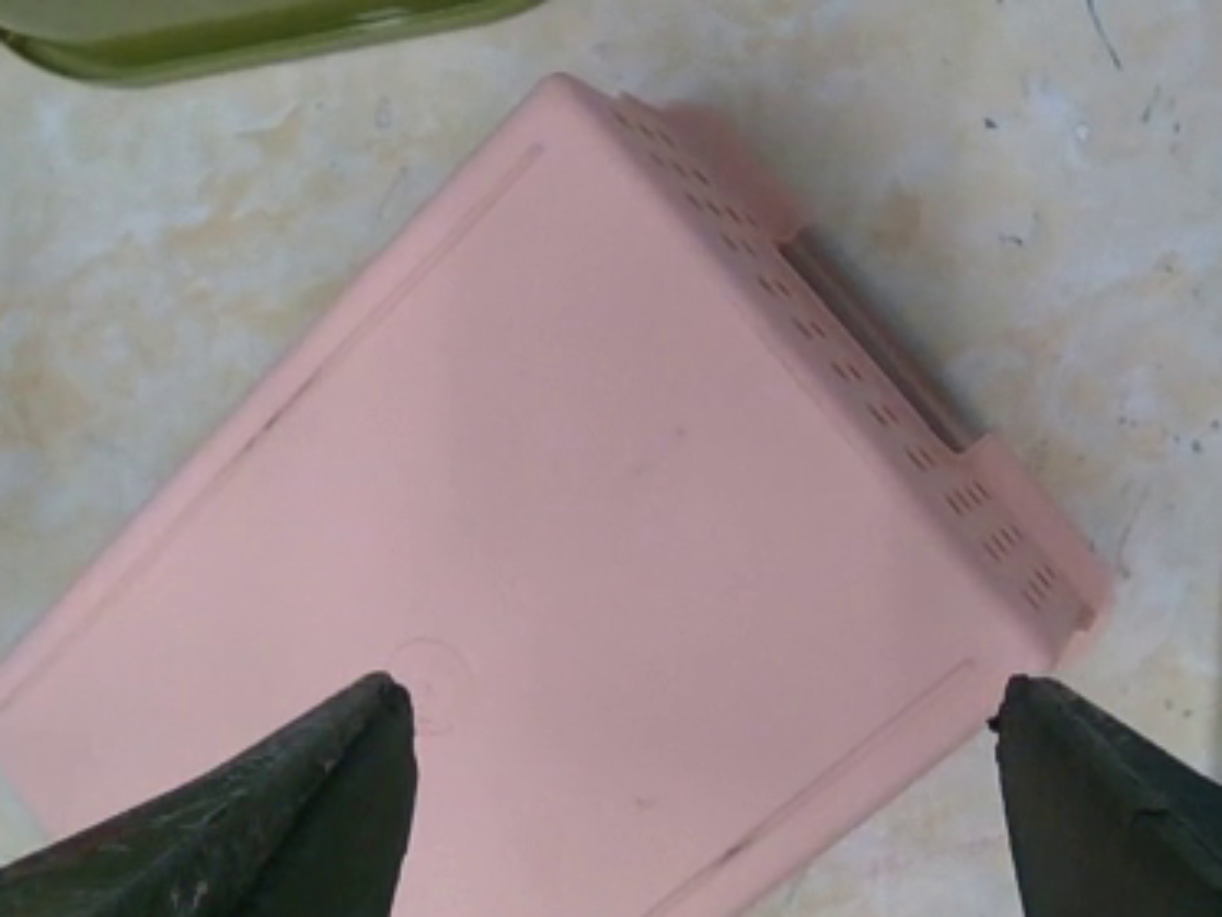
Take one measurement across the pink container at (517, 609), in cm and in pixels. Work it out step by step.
Real size ≈ 18.6 cm
Edge pixels: (284, 362), (736, 914)
Size in the image = √((736 - 284)² + (914 - 362)²) = 713 px
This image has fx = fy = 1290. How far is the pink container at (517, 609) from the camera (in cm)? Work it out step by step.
Depth = focal length · real size / size in the image = 1290 · 18.6 / 713 = 33.7 cm
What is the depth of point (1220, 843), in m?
0.094
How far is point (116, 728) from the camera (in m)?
0.366
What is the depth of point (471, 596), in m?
0.331
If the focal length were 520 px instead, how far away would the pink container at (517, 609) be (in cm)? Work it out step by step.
Depth = focal length · real size / size in the image = 520 · 18.6 / 713 = 13.6 cm
